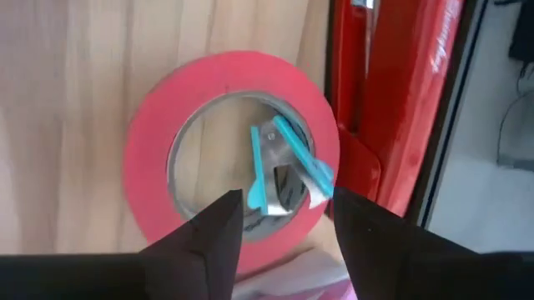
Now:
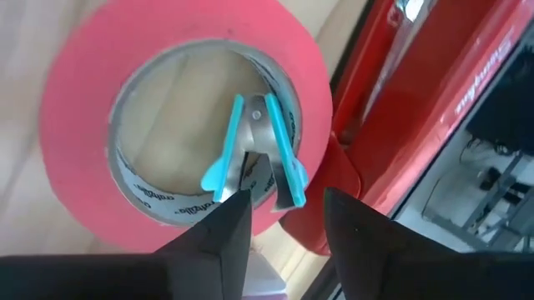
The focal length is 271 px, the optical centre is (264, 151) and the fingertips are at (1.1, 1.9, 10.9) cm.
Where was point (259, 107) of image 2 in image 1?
[272, 130]
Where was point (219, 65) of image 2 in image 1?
[230, 111]
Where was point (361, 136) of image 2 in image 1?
[365, 120]
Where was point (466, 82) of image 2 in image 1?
[432, 44]
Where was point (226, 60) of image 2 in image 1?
[234, 105]
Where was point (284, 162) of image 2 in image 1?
[305, 166]
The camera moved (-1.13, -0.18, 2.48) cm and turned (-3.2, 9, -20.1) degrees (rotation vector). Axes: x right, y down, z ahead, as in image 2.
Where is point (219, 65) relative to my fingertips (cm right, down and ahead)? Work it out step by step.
Same point in image 1: (230, 111)
Lens distortion: small
Corrected for the turn = (230, 111) rotated by (3.2, -9, 20.1) degrees = (205, 77)
Parallax in x = 205 − 219 = -14 px
Pixels from centre = 205 − 264 = -59 px
Depth = (focal length × move right − pixels from centre × move ahead) / parallax = (271 × (-1.13) − (-59) × 2.48) / (-14) = (-306.23 − (-146.32)) / (-14) = -159.91 / (-14) = 11.4 cm
Right of the camera = (x − centre x) × depth / focal length = (219 − 264) × 11.4 / 271 = -1.9 cm
Down from the camera = (y − centre y) × depth / focal length = (65 − 151) × 11.4 / 271 = -3.6 cm
Offset = (right, down, depth) − fingertips = (-1.9, -3.6, 11.4) − (1.1, 1.9, 10.9) = (-3.0, -5.5, 0.5) cm
Between the fingers? no
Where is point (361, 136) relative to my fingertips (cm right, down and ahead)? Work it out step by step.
Same point in image 1: (365, 120)
Lens distortion: small
Corrected for the turn = (365, 120) rotated by (3.2, -9, 20.1) degrees = (327, 135)
Parallax in x = 327 − 361 = -34 px
Pixels from centre = 327 − 264 = 63 px
Depth = (focal length × move right − pixels from centre × move ahead) / parallax = (271 × (-1.13) − 63 × 2.48) / (-34) = (-306.23 − 156.24) / (-34) = -462.47 / (-34) = 13.6 cm
Right of the camera = (x − centre x) × depth / focal length = (361 − 264) × 13.6 / 271 = 4.9 cm
Down from the camera = (y − centre y) × depth / focal length = (136 − 151) × 13.6 / 271 = -0.8 cm
Offset = (right, down, depth) − fingertips = (4.9, -0.8, 13.6) − (1.1, 1.9, 10.9) = (3.8, -2.7, 2.7) cm
Between the fingers? no
